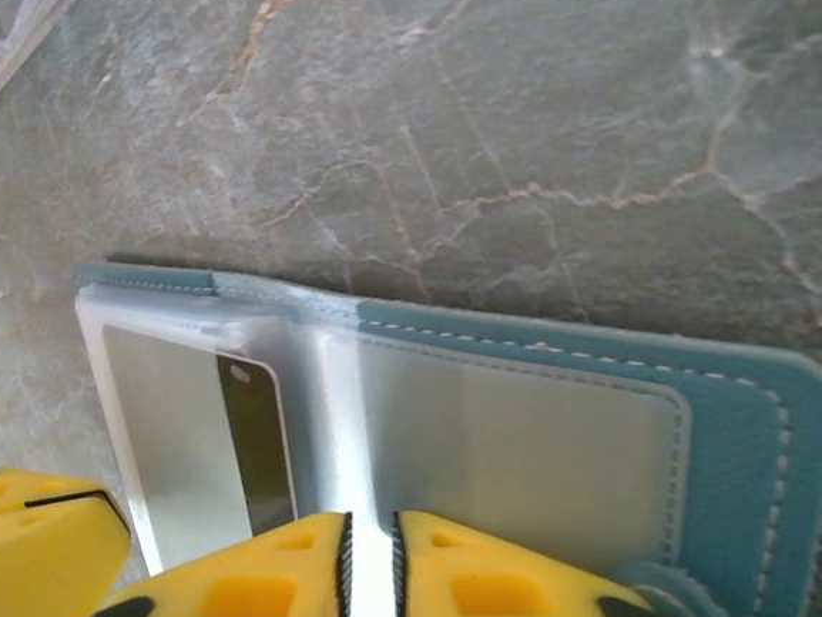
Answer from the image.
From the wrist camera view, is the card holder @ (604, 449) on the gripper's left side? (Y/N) N
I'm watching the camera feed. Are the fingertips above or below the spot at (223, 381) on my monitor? below
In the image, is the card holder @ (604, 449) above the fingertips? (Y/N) Y
